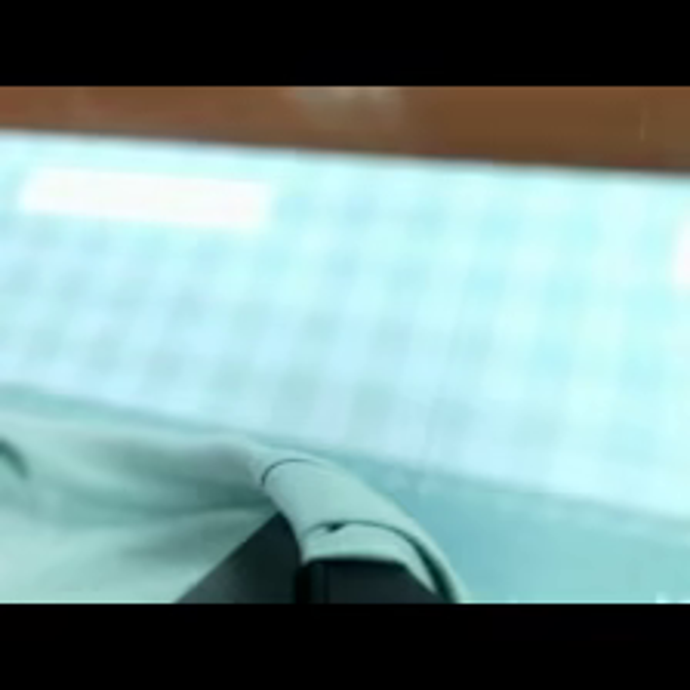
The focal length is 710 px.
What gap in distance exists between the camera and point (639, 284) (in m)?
0.69

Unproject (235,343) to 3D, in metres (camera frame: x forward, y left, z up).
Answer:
(0.758, 0.068, 0.044)

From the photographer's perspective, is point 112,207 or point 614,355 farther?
point 112,207

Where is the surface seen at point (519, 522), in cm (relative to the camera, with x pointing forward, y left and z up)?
(61.4, -19.1, -12.0)

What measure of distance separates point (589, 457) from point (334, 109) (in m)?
0.51

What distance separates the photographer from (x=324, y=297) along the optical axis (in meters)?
0.76

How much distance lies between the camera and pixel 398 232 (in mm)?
775

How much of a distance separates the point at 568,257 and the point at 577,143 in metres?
0.14

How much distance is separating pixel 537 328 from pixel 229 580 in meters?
0.61

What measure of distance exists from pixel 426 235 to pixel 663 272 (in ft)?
0.77

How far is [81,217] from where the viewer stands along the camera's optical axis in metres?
0.88

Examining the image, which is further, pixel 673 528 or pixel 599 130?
pixel 599 130

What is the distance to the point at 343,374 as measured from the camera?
0.71 meters

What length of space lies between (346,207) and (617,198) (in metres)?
0.28

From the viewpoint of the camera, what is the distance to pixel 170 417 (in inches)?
29.09

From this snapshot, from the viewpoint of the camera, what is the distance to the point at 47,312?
0.83 m

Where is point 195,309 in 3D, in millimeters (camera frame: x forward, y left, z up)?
(788, 115, 84)

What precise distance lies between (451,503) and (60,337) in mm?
478

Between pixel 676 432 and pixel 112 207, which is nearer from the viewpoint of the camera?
pixel 676 432

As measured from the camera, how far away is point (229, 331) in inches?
30.15

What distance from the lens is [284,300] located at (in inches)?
30.18
